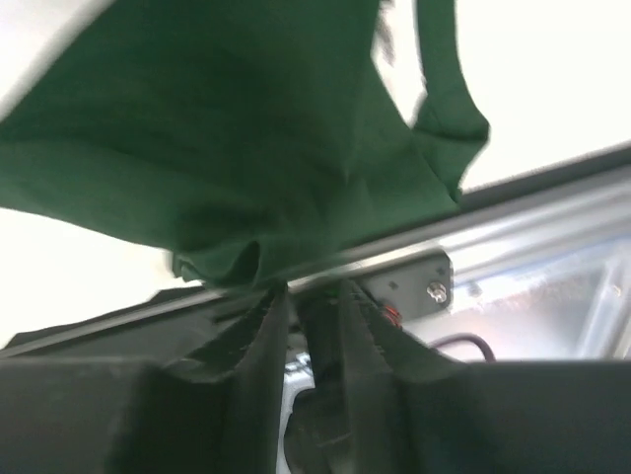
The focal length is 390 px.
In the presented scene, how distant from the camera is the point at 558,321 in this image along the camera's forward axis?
1.322 feet

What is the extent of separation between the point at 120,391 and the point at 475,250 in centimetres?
32.1

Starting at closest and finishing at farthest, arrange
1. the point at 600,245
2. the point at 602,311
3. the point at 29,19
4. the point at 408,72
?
the point at 29,19, the point at 408,72, the point at 600,245, the point at 602,311

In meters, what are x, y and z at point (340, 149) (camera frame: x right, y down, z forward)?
(0.014, -0.054, 0.226)

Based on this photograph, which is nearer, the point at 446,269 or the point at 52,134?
the point at 52,134

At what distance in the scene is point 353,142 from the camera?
22.6cm

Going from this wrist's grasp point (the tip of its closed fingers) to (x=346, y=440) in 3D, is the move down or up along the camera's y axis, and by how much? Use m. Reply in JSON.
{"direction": "down", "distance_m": 0.089}

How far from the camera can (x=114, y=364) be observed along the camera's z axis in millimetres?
34

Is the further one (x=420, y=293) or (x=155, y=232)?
(x=420, y=293)

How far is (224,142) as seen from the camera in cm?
21.1

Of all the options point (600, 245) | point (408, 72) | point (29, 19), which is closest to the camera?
point (29, 19)

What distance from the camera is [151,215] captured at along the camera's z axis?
0.709ft

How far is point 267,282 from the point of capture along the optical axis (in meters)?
0.284

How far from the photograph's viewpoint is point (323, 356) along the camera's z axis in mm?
270

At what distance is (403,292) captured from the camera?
1.093 feet

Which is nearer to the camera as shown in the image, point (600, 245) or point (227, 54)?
point (227, 54)

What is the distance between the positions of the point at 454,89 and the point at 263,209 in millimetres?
135

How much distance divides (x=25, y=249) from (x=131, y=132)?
124mm

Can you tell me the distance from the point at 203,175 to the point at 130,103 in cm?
4.9

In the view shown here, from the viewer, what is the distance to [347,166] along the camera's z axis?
23.3cm

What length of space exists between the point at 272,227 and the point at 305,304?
9.3 centimetres

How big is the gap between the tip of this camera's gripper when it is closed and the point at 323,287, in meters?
0.161

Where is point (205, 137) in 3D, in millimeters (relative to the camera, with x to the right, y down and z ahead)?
(-60, -56, 207)

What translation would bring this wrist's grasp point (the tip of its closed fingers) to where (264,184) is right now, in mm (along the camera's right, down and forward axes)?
(-29, -52, 79)

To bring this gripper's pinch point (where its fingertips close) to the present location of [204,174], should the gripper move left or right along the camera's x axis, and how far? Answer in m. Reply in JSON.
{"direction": "left", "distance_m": 0.061}

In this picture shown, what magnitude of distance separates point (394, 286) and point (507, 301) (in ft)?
0.411

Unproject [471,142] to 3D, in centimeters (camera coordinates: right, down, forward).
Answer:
(10.0, -6.4, 24.6)
